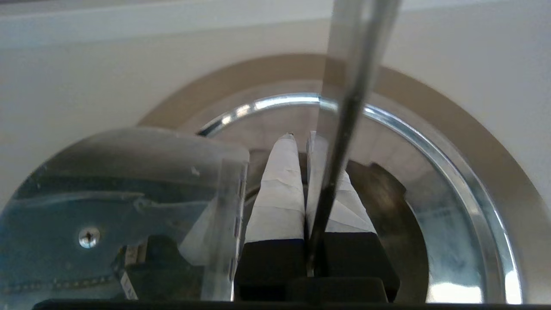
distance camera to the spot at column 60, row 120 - 8.7 inches
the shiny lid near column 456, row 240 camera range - 7.3 inches
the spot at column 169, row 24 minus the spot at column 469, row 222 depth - 2.1 inches
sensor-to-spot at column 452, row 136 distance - 8.0 inches
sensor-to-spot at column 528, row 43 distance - 9.1 inches
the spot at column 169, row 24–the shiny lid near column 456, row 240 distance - 11.0 inches
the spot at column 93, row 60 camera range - 9.4 inches
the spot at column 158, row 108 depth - 8.5 inches
